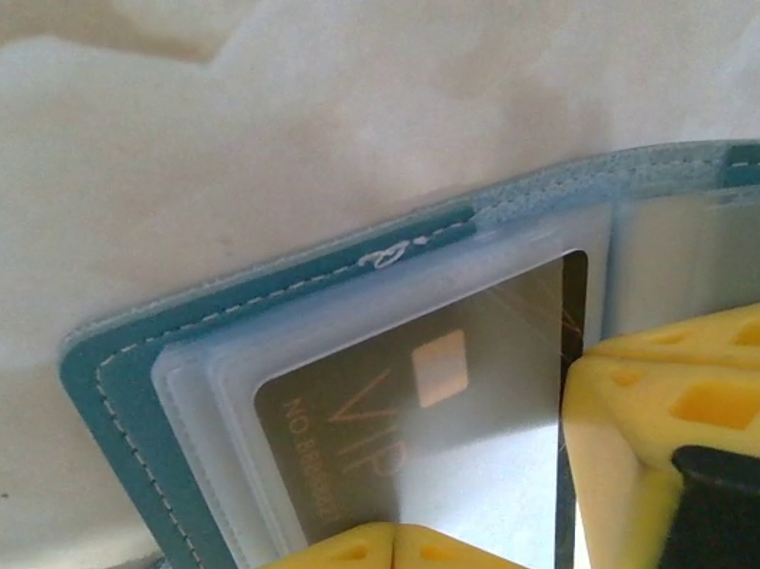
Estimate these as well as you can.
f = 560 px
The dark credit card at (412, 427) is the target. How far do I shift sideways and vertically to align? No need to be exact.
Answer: Right 3 mm / up 24 mm
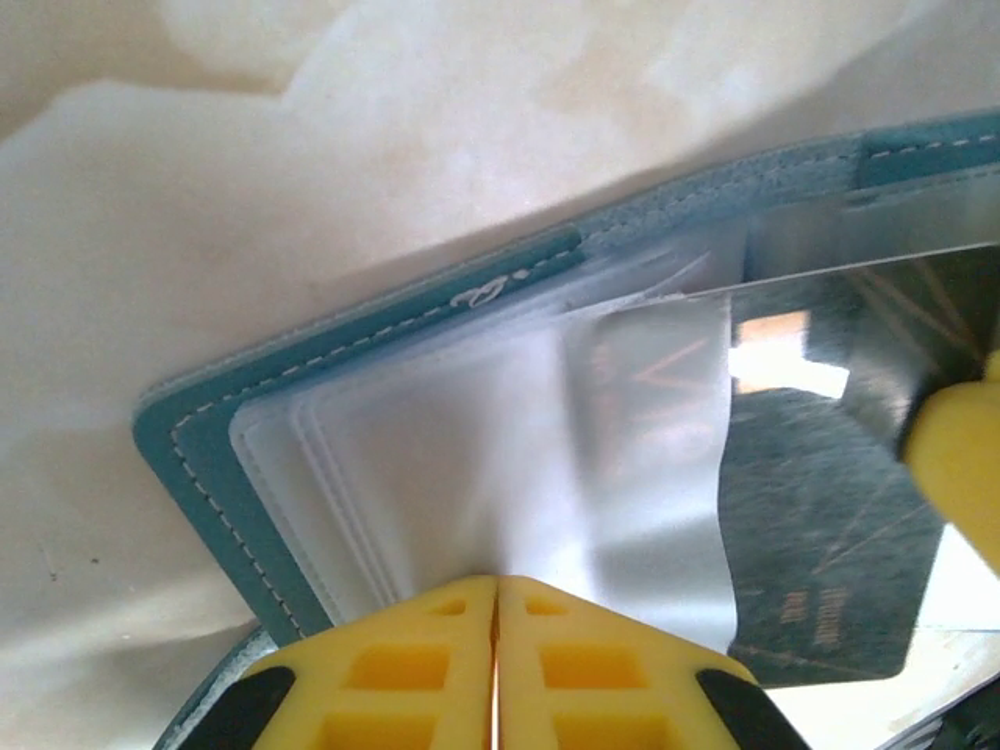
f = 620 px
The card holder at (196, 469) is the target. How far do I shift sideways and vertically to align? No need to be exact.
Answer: Left 35 mm / up 31 mm
